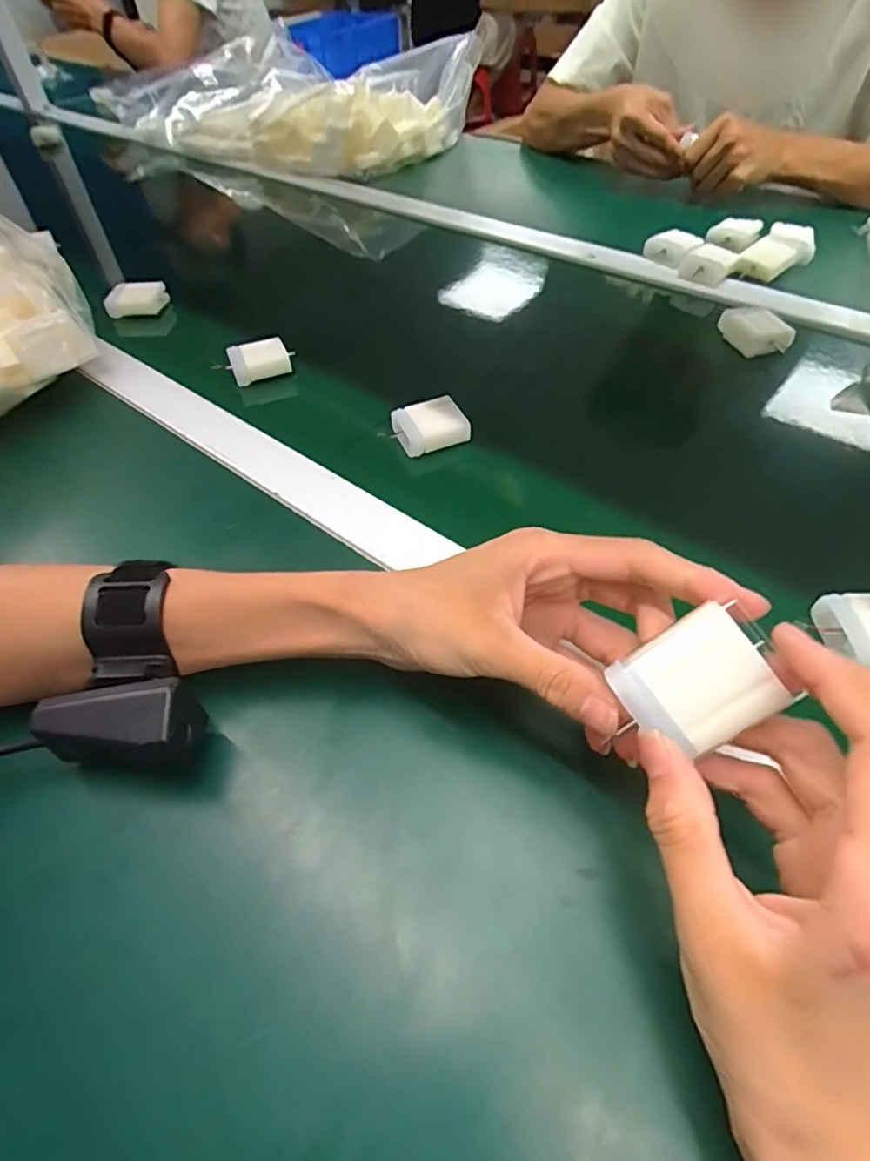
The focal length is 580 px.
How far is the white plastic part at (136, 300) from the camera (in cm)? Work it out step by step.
Endpoints: (103, 302), (169, 297)
Actual size: about 6.7 cm
Apparent size = sqrt((169 - 103)^2 + (302 - 297)^2) = 66 px
Depth = focal length * actual size / apparent size = 580 * 6.7 / 66 = 58.9 cm
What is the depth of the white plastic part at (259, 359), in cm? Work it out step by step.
Endpoints: (228, 368), (291, 355)
Actual size: about 5.6 cm
Apparent size = sqrt((291 - 228)^2 + (368 - 355)^2) = 64 px
Depth = focal length * actual size / apparent size = 580 * 5.6 / 64 = 50.8 cm
